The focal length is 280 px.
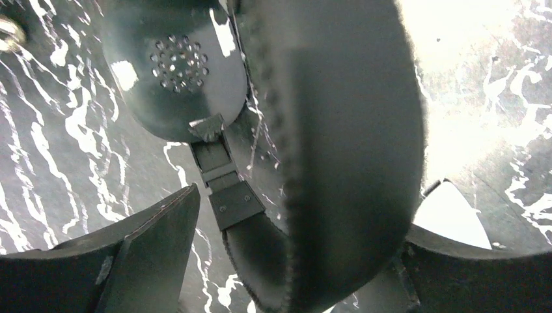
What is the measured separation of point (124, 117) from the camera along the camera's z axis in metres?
0.224

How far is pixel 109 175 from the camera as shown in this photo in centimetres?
24.9

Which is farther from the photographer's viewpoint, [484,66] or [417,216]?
[417,216]

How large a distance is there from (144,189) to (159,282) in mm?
165

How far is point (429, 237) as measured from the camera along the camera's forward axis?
8.5 cm

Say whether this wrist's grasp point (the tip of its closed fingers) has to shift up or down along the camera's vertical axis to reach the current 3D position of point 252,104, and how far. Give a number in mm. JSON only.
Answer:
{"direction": "up", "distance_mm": 54}

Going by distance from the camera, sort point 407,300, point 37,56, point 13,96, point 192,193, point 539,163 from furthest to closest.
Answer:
point 13,96 → point 37,56 → point 539,163 → point 192,193 → point 407,300

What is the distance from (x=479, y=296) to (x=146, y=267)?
8.4cm

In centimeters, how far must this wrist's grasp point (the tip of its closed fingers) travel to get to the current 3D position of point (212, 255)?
12.8

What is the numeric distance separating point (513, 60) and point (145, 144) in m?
0.245

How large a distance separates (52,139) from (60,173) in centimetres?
3.3

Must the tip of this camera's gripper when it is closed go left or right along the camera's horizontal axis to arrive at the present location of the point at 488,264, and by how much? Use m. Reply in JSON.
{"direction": "right", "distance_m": 0.037}

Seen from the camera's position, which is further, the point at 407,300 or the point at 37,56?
the point at 37,56

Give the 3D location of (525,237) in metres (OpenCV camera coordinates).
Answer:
(0.156, 0.047, 0.170)

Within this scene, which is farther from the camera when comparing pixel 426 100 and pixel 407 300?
pixel 426 100

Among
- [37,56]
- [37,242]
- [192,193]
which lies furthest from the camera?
[37,242]

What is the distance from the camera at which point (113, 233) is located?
8.6 cm

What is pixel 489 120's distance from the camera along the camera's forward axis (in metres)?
0.155

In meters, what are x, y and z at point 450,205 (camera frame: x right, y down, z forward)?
(0.113, 0.029, 0.175)

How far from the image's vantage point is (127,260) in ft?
0.243

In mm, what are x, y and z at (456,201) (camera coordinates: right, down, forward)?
(115, 26, 173)

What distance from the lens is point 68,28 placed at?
0.692ft

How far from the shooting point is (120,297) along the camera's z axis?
7.1cm

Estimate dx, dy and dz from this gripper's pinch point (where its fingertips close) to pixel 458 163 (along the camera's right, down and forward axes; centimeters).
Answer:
(11.5, -1.5, 1.7)

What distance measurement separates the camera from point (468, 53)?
0.148 metres

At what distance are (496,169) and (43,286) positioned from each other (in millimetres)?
206

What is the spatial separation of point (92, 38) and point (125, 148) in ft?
0.283
